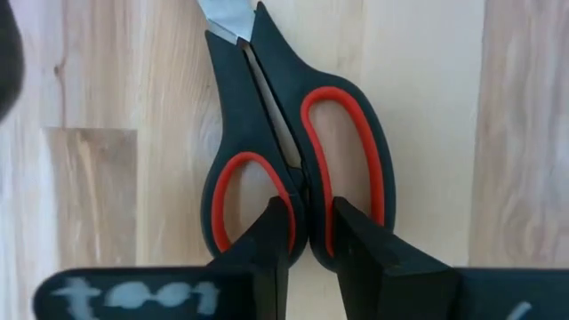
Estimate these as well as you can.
1. Using depth, how far is the surface at <64, 86> from the scissors at <293, 151>?
[A] 17.9 cm
[B] 34.3 cm
[C] 9.4 cm
[D] 4.9 cm
[C] 9.4 cm
2. So how far away from us is the scissors at <293, 151> in this picture?
[A] 10.2 cm
[B] 5.5 cm
[A] 10.2 cm
3. Which one's nearer, the surface at <418, 187> or the surface at <365, 246>?
[A] the surface at <365, 246>
[B] the surface at <418, 187>
[A] the surface at <365, 246>
4. depth from camera for the surface at <524, 180>
[A] 19.1 cm
[B] 10.0 cm
[B] 10.0 cm
5. Please report the distance between the lens and the surface at <105, 73>.
[A] 23.9 cm
[B] 5.0 cm
[C] 10.9 cm
[C] 10.9 cm
6. Distance of the surface at <377, 178> from the lens?
[A] 2.9 cm
[B] 9.7 cm
[C] 5.3 cm
[B] 9.7 cm
7. Quick one: depth of the surface at <64, 86>?
[A] 24.1 cm
[B] 11.1 cm
[C] 5.1 cm
[B] 11.1 cm
8. Is the surface at <433, 37> in excess of 20 cm from the lens?
[A] No
[B] Yes
[A] No
